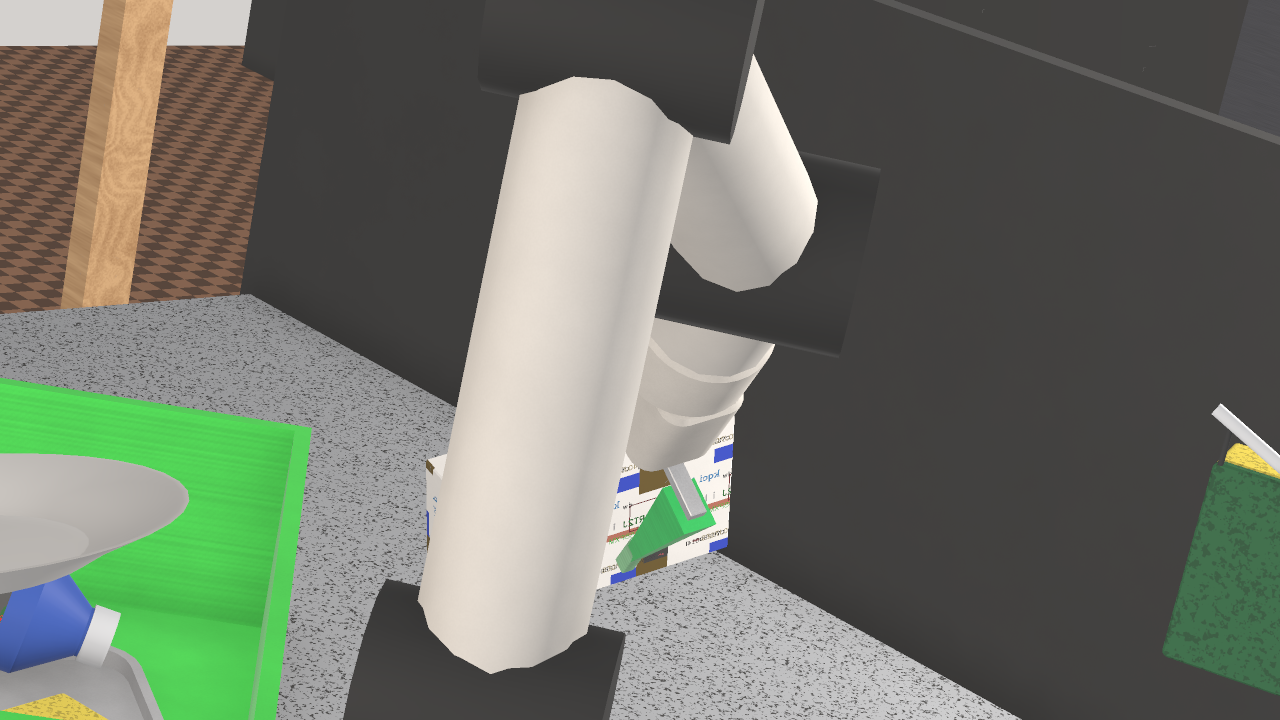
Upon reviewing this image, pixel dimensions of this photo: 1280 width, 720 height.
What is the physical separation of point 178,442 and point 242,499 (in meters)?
0.047

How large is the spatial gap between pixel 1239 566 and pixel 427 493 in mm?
466

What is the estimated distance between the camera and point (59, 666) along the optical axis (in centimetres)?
144.9

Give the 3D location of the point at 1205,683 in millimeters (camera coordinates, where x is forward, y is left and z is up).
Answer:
(1553, -312, -178)

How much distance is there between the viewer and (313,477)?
5.873 ft

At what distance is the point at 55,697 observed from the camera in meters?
1.359

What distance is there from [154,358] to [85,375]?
0.231 ft

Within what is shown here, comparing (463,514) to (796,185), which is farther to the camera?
(796,185)

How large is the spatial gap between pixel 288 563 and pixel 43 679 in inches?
6.90

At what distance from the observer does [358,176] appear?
202.5 cm

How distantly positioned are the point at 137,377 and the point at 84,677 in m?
0.486

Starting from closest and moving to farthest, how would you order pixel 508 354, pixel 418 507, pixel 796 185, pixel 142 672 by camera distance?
1. pixel 508 354
2. pixel 796 185
3. pixel 142 672
4. pixel 418 507

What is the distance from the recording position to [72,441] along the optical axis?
4.950ft

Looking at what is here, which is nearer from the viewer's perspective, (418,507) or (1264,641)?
(1264,641)

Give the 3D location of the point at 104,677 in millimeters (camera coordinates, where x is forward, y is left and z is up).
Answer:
(1448, 275, -163)

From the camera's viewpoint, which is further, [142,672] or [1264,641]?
[142,672]

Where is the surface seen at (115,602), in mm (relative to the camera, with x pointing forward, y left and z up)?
(1540, 287, -132)

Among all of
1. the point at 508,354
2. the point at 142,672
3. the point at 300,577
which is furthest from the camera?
the point at 300,577

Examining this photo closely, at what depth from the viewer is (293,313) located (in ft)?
6.857

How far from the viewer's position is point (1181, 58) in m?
4.774

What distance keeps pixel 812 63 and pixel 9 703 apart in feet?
2.071

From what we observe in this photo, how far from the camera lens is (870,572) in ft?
5.632

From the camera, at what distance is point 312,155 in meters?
2.060
